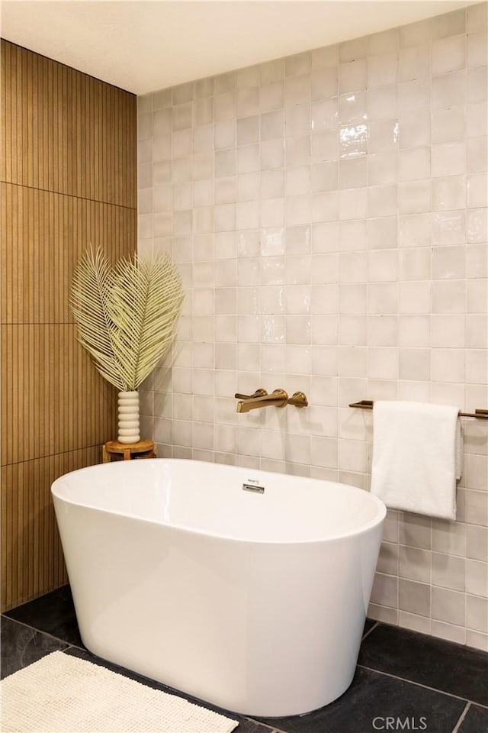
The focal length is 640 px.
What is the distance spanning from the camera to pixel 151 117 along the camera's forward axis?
347cm

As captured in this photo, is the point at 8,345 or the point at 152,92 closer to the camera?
the point at 8,345

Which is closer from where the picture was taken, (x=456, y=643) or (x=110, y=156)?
(x=456, y=643)

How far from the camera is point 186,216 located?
132 inches

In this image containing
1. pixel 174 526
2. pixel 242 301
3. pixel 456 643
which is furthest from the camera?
pixel 242 301

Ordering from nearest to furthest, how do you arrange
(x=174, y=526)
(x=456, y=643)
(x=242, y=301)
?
(x=174, y=526) < (x=456, y=643) < (x=242, y=301)

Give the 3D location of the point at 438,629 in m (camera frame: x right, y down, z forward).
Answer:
(0.82, 1.12, 2.70)

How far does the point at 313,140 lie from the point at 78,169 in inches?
46.7

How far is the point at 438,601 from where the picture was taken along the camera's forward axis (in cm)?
268

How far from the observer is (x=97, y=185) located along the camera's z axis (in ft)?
10.9

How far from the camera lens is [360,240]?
2.82 m

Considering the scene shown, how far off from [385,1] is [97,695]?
9.24 ft

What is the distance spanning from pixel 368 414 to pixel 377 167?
1.08 meters

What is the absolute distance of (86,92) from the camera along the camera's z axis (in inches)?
127

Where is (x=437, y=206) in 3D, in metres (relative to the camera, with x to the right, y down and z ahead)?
(0.80, -0.66, 2.62)

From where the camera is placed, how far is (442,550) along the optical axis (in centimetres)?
266

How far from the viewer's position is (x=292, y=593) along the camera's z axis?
2072mm

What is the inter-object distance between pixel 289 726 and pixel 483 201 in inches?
80.8

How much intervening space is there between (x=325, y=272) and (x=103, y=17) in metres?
1.42

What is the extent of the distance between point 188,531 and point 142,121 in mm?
2368

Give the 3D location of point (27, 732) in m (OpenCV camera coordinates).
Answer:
(-0.70, 1.18, 2.05)

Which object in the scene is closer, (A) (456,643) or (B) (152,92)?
(A) (456,643)

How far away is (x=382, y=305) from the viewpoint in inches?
109
